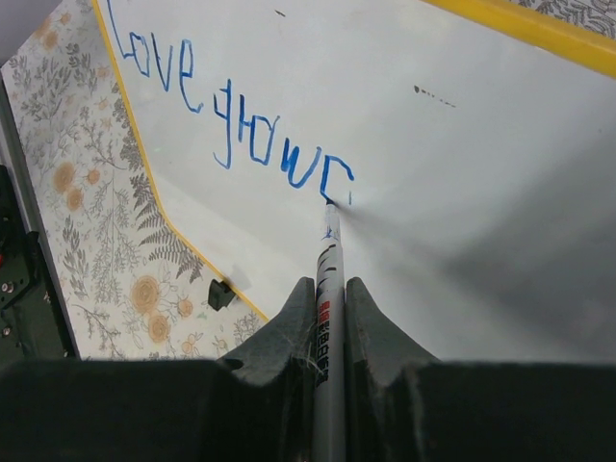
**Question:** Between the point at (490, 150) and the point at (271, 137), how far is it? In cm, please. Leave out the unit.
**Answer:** 11.0

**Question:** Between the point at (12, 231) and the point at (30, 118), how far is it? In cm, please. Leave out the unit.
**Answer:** 16.4

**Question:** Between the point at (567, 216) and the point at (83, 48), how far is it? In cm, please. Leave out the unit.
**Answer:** 64.4

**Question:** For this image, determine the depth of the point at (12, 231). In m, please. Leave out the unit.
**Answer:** 0.559

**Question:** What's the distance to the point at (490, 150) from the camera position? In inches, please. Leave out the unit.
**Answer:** 4.6

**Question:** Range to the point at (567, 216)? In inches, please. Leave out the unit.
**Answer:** 4.3

